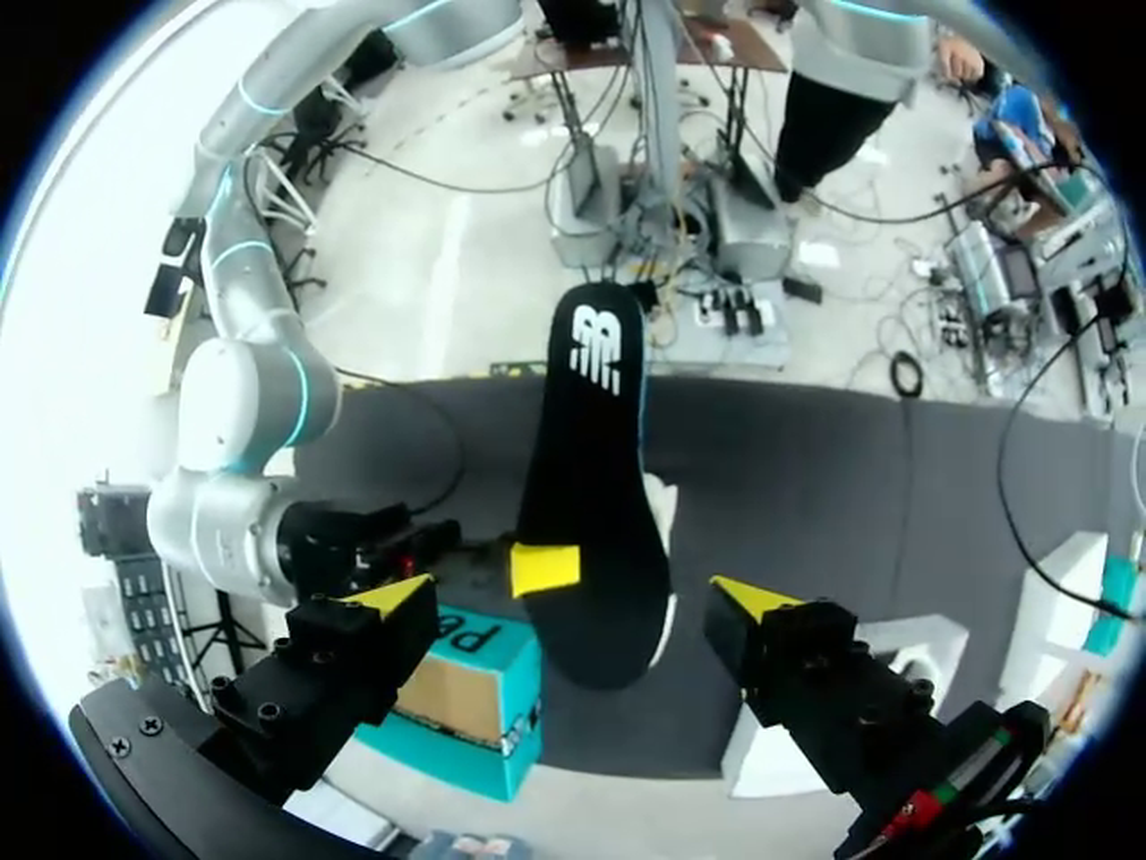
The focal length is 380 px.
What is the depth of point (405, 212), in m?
1.652
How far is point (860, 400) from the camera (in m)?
0.460
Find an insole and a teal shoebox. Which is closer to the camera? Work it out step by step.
Insole: at (598, 626), depth ≈ 20.5 cm
Teal shoebox: at (462, 724), depth ≈ 55.0 cm
Depths: 20.5 < 55.0
Answer: insole
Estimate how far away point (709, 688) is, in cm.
47.5
